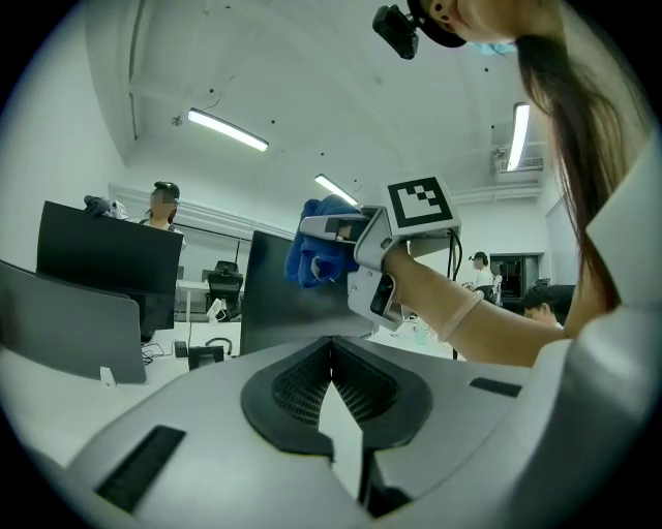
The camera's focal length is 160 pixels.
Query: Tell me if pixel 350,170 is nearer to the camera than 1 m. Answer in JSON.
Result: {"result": false}
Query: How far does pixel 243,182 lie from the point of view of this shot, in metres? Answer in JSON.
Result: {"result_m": 2.88}
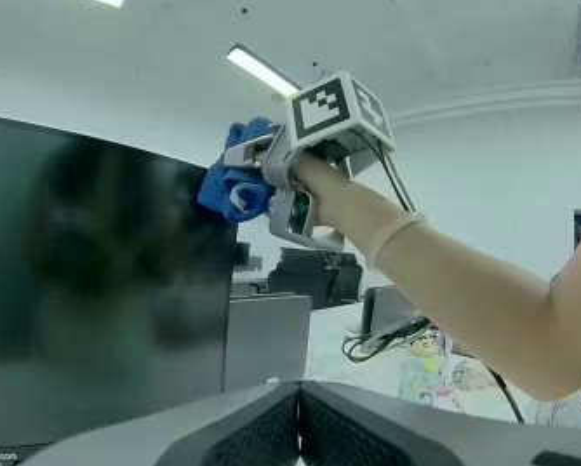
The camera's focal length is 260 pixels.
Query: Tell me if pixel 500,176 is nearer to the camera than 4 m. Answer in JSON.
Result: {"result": true}
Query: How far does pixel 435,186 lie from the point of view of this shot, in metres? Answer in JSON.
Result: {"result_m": 2.78}
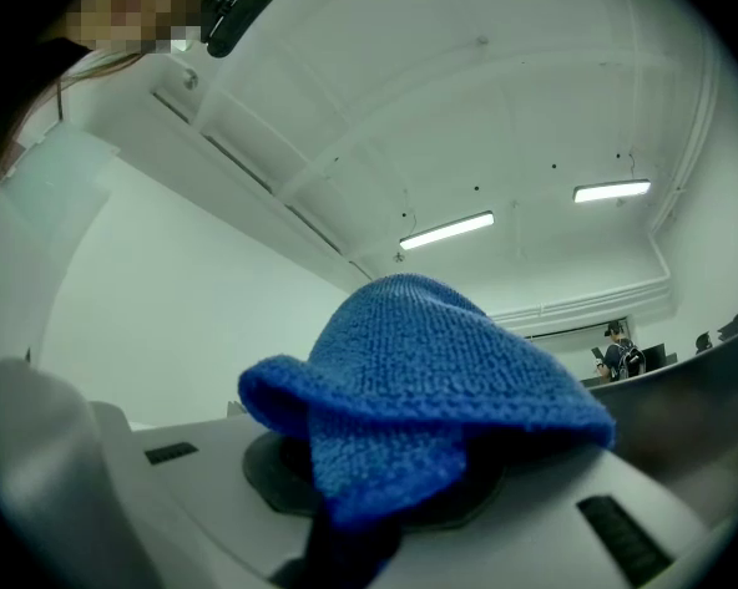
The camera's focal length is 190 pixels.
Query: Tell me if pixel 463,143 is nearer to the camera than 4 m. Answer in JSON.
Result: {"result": true}
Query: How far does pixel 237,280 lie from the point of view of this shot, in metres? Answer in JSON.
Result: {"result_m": 1.71}
